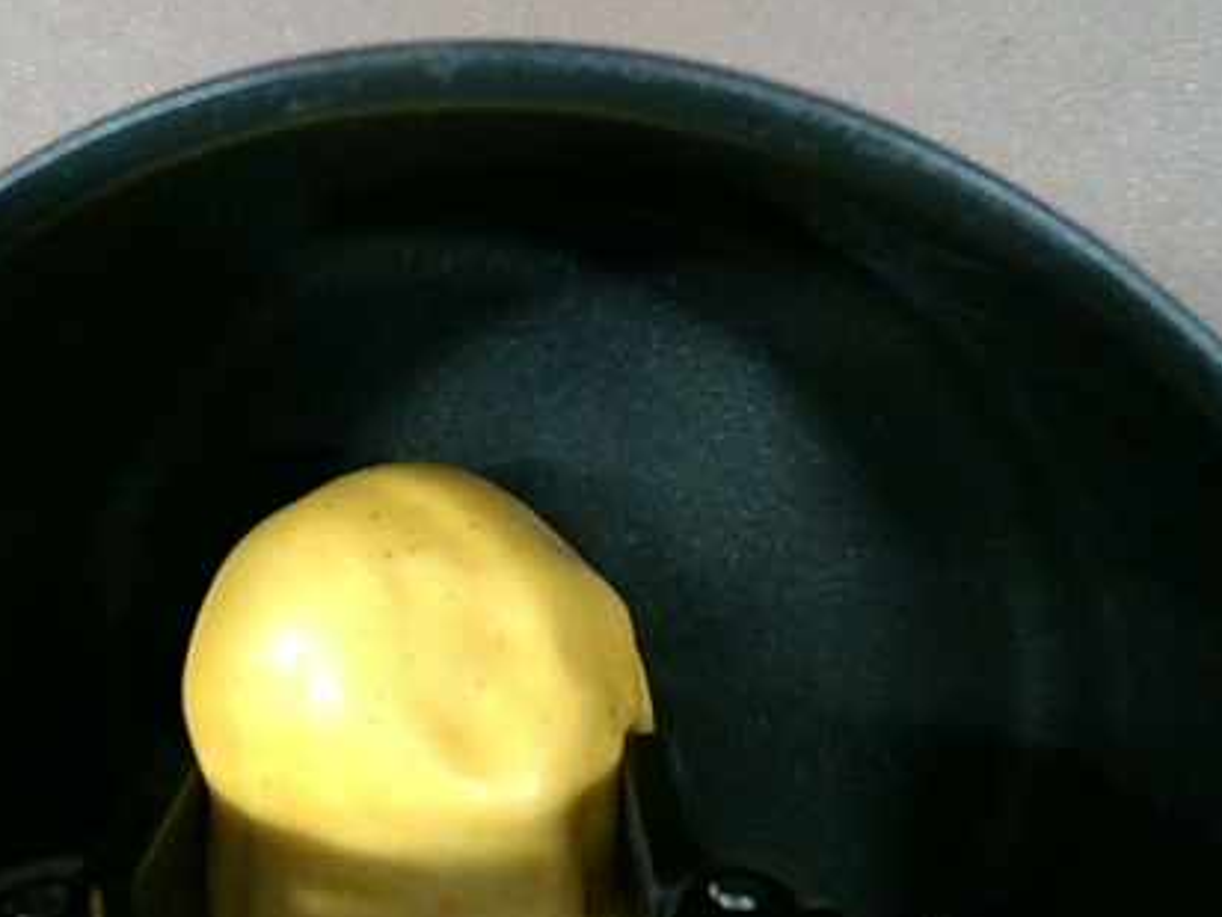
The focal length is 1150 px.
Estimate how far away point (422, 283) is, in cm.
17.5
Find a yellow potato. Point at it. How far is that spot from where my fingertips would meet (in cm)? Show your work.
Where the fingertips would meet: pixel (417, 790), depth: about 16.4 cm
Yellow potato: pixel (416, 695), depth: about 13.3 cm
Forward = object depth - fingertip depth = 13.3 - 16.4 = -3.1 cm
Right of the fingertips: about 0.2 cm
Down from the fingertips: about -2.2 cm
Straight-line distance = sqrt(forward^2 + right^2 + down^2) = sqrt((-3.1)^2 + 0.2^2 + (-2.2)^2) = 3.8 cm
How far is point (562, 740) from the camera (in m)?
0.135
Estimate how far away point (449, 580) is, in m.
0.139
